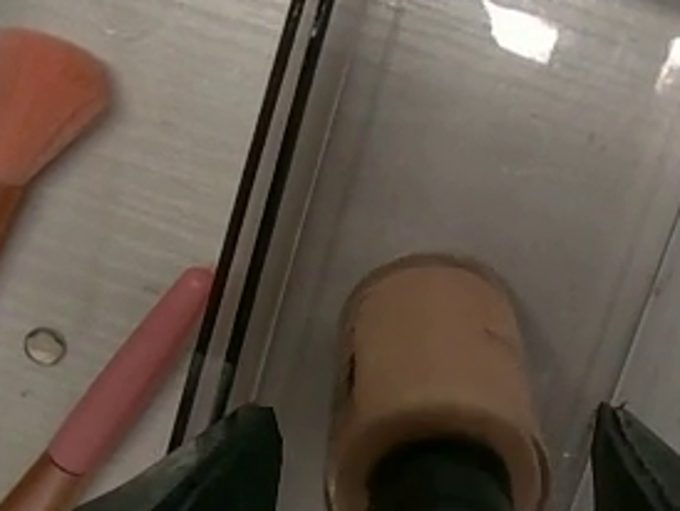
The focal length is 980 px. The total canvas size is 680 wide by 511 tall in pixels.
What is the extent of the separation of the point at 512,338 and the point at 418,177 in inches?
1.65

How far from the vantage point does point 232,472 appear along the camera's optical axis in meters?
0.123

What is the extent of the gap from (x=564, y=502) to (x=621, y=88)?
0.296 ft

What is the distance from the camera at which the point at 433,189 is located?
7.74 inches

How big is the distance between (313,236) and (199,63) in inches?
1.57

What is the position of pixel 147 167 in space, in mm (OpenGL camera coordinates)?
(-37, 17, -200)

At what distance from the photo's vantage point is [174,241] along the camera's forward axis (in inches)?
7.97

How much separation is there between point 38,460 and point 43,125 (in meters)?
0.068

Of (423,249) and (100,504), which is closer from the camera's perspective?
(100,504)

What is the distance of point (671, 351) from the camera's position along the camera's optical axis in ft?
0.655

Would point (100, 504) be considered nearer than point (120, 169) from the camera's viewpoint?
Yes

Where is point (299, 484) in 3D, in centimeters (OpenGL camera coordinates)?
(-0.9, -5.0, -21.2)

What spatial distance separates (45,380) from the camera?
21.0 cm

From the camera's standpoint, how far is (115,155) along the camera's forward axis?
0.200 m

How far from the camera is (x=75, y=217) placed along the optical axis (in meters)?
0.203

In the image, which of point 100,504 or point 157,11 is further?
point 157,11

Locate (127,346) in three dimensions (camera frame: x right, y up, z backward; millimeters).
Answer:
(-42, -18, -200)

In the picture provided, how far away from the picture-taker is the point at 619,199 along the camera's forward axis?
0.194 meters

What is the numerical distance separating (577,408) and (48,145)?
119mm

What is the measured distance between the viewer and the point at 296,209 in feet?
0.654
